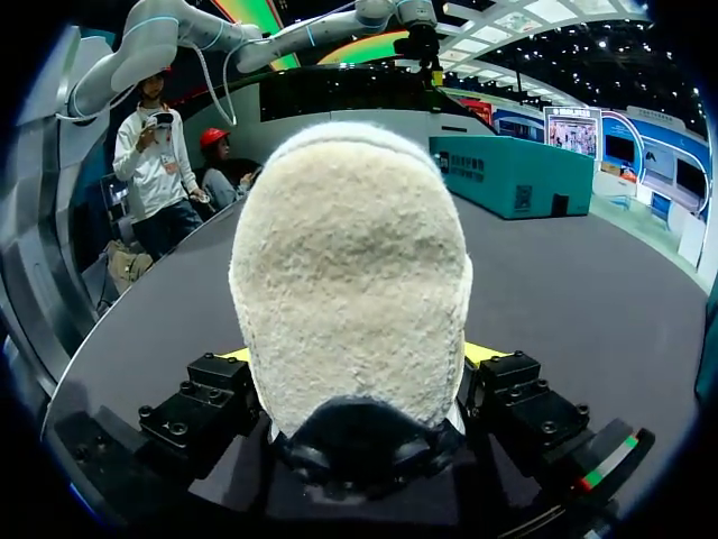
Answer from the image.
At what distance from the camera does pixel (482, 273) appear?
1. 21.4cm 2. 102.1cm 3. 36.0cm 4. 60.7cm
1
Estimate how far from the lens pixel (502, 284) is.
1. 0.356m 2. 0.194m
2
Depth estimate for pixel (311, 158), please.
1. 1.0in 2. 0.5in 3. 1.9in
3
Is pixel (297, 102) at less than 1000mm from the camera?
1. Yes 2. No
2
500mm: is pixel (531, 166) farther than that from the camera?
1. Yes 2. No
2
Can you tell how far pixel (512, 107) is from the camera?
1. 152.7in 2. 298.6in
1
